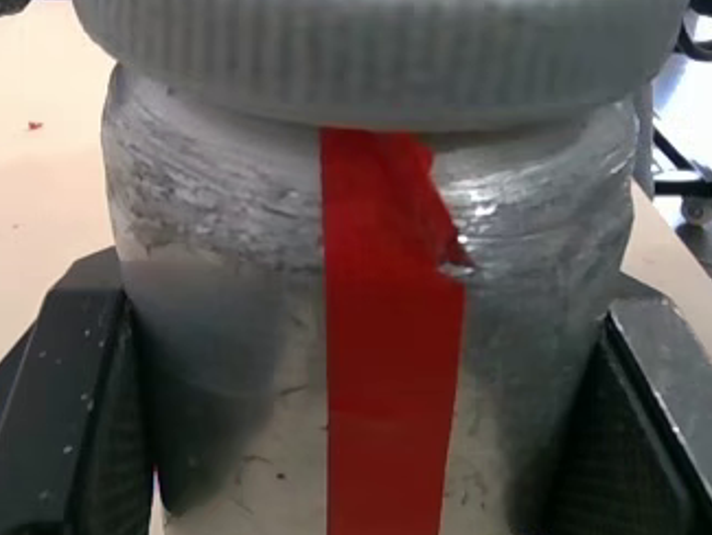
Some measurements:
Camera distance of the point at (656,365)?
=> roughly 7.2 centimeters
From this vantage point, how far off is the point at (412,433)?
=> roughly 6.8 centimeters
Can you tell how far the point at (450,516) is from the camera?
=> roughly 7.4 centimeters
distance the point at (261,189) and the point at (656,365)
=> roughly 3.5 centimeters
